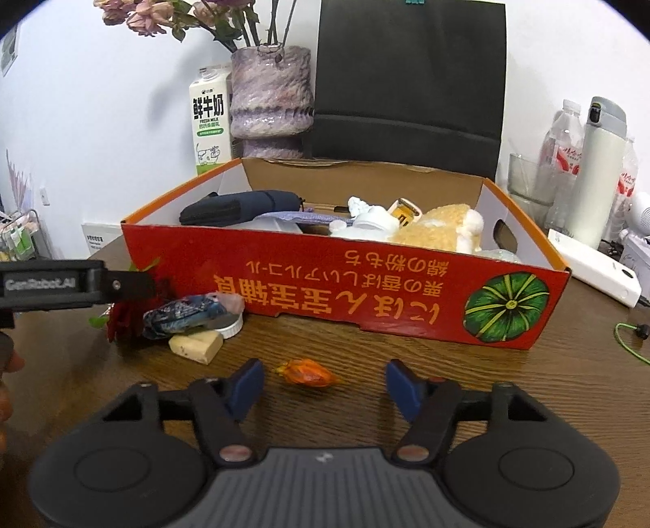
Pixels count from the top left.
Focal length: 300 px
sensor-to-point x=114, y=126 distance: 59.0 cm.
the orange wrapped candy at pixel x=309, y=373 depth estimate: 16.2 cm.
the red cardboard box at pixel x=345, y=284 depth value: 18.3 cm.
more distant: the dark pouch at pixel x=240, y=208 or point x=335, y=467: The dark pouch at pixel x=240, y=208.
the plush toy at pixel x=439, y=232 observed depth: 18.4 cm.
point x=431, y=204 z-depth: 35.9 cm.
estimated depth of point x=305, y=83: 37.7 cm.
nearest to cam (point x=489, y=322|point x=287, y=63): Point x=489, y=322.
